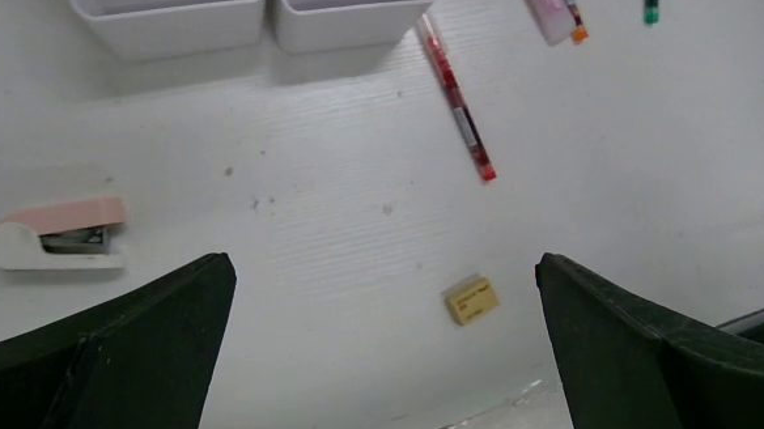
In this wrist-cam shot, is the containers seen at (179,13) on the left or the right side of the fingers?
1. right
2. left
2.
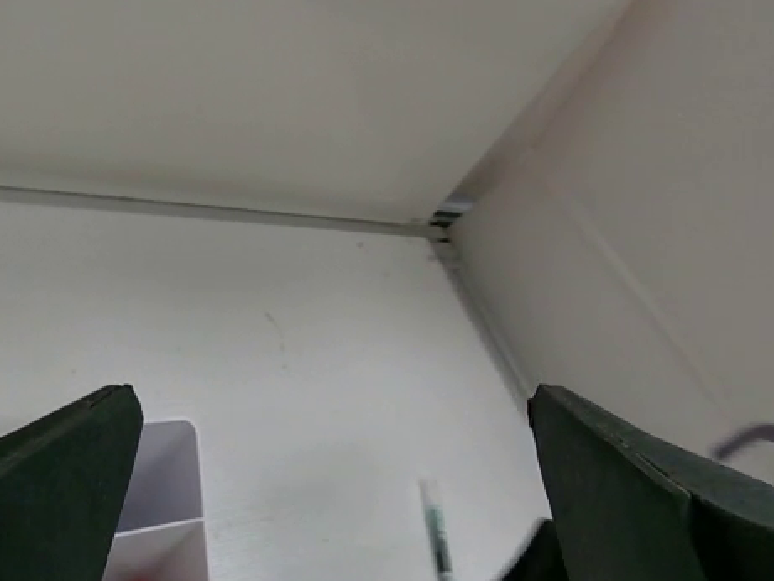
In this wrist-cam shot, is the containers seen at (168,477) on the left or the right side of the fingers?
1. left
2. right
1.
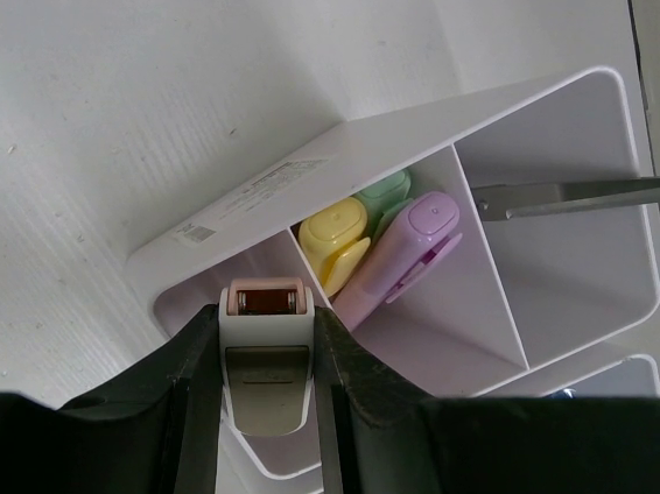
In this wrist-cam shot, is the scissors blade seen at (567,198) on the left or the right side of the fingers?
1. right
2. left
1.
